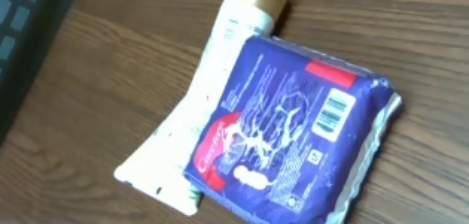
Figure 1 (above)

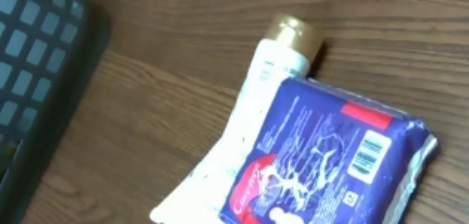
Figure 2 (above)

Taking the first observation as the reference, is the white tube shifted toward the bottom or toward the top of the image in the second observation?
Toward the bottom
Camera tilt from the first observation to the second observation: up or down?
Up
